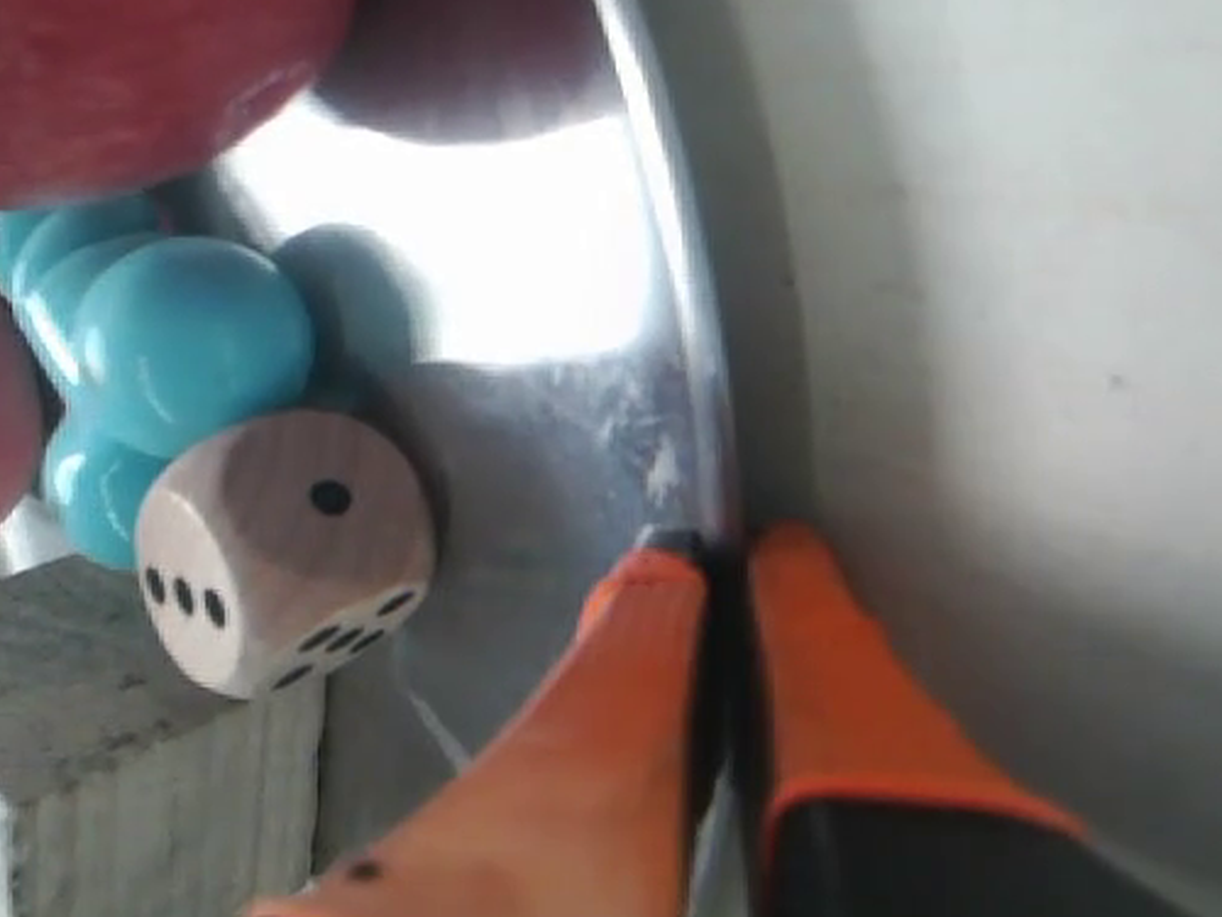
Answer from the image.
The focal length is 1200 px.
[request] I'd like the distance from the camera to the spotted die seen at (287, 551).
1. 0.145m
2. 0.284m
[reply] 1
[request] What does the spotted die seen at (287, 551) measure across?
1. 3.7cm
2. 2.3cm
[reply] 1
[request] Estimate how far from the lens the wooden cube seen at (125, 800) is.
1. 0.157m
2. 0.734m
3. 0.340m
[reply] 1
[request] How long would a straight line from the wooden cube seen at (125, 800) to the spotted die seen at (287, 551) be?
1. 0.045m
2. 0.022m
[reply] 1
